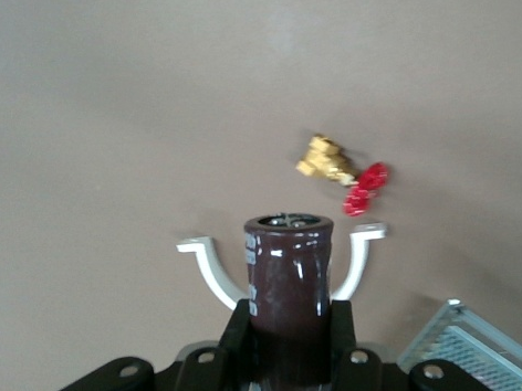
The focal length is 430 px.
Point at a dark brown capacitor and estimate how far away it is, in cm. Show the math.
Location: (288, 246)
Endpoints: (251, 315), (329, 315)
Size in the image = 329 - 251 = 78 px
True size ~ 2.5 cm
Distance from the camera = focal length * true size / size in the image = 430 * 2.5 / 78 = 13.8 cm
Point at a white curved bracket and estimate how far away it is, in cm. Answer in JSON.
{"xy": [221, 285], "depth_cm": 42.1}
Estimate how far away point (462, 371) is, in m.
0.111
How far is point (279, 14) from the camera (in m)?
0.373
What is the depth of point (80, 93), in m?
0.429
